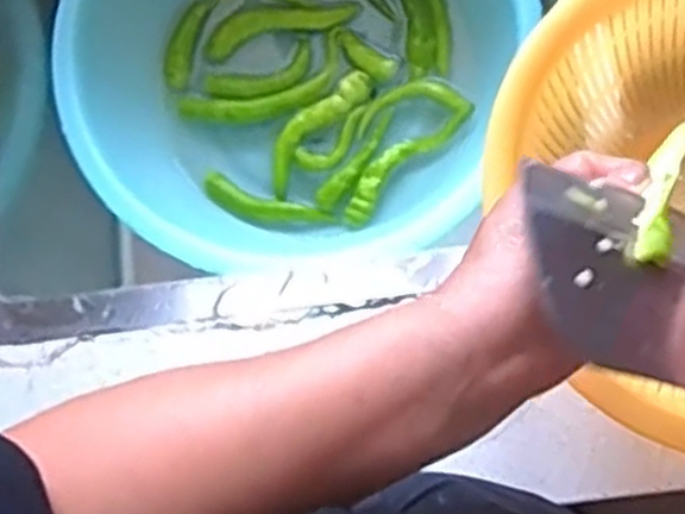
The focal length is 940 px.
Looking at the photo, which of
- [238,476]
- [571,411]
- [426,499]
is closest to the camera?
[238,476]

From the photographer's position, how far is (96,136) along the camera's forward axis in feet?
2.31

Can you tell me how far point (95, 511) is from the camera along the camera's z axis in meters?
0.35

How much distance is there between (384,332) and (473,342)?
35 millimetres

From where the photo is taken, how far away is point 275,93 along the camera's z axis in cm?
76.1

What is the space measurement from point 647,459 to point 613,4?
0.851ft

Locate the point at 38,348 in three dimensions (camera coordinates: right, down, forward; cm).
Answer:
(-17.6, 5.3, 58.9)

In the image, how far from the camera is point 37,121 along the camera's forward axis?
2.309 feet

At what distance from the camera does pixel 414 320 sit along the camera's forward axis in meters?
0.36

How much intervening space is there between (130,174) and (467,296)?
0.42 meters

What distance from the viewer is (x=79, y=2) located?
2.347ft

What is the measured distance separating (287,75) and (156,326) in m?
0.27

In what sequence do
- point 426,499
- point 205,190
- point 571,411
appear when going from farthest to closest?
1. point 205,190
2. point 571,411
3. point 426,499

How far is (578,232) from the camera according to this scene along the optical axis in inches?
13.82

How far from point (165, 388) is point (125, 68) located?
1.392 ft

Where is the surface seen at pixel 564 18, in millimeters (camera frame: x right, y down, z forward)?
(113, -122, 465)

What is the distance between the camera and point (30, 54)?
2.279 feet

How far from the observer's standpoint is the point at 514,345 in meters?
0.35

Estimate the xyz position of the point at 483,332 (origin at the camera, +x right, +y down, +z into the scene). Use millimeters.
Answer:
(53, 28, 348)

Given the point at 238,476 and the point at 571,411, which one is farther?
the point at 571,411

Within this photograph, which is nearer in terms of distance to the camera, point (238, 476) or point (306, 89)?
point (238, 476)

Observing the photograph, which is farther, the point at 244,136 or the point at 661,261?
the point at 244,136

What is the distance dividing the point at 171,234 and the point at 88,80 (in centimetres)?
12.9
